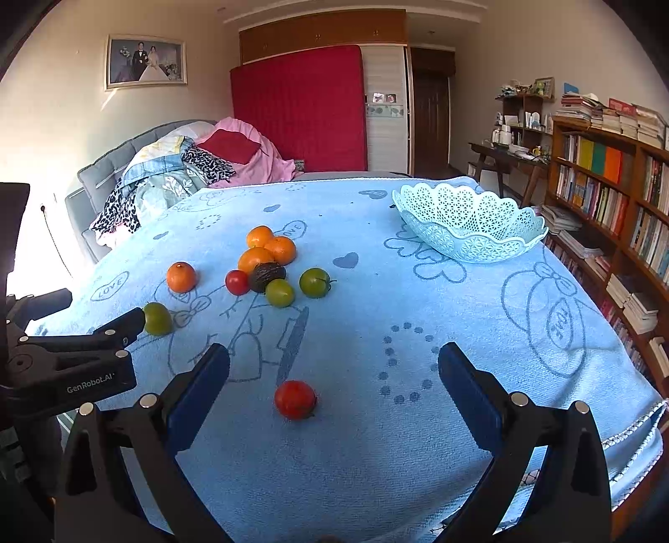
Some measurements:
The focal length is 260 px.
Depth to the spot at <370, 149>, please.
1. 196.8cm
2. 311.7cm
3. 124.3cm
2.
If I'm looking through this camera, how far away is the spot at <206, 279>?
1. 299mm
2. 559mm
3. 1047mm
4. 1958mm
1.
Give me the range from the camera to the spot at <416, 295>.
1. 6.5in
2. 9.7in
2.
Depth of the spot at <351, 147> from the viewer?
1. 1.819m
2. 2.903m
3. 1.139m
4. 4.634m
2.
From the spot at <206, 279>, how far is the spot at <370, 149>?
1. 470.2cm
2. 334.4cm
2.
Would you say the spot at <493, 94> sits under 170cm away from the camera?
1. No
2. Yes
1.
